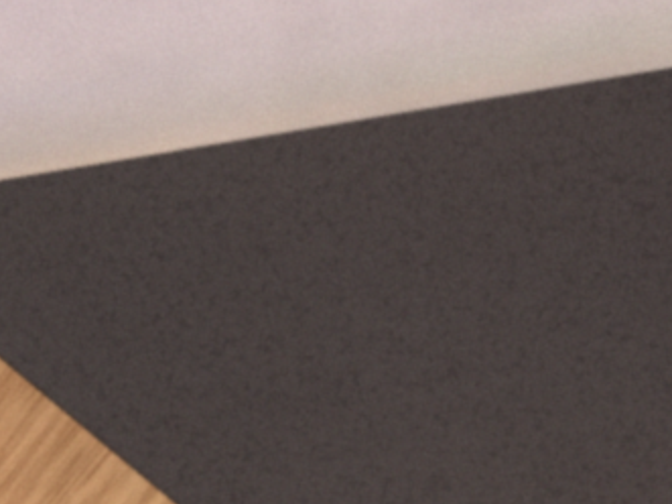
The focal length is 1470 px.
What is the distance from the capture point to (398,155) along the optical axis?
0.63 meters

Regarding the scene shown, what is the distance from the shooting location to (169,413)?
0.62m

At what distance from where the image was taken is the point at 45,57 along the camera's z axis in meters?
0.24

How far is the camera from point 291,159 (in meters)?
0.64

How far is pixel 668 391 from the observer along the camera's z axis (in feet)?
2.02

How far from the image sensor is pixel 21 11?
24.1cm

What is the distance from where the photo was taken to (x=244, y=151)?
636 mm

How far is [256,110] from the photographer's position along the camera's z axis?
24.8cm

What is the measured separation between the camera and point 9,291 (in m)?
0.63
